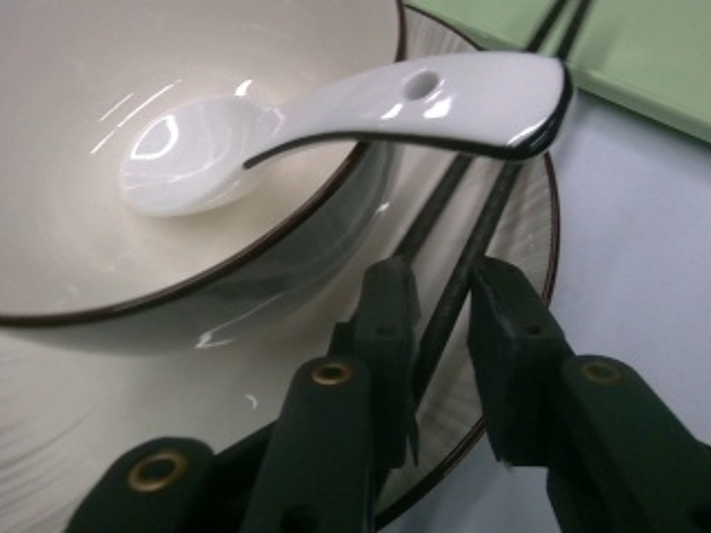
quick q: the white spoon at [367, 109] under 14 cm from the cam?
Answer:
Yes.
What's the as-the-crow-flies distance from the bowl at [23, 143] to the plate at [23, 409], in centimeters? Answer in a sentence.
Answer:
In the real scene, the bowl at [23, 143] and the plate at [23, 409] are separated by 7.3 cm, point to point.
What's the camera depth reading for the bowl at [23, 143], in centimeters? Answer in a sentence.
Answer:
The camera sees the bowl at [23, 143] at a depth of 13.2 cm.
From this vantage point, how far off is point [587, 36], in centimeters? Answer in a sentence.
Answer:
Measured from the camera, point [587, 36] is 17.7 cm away.
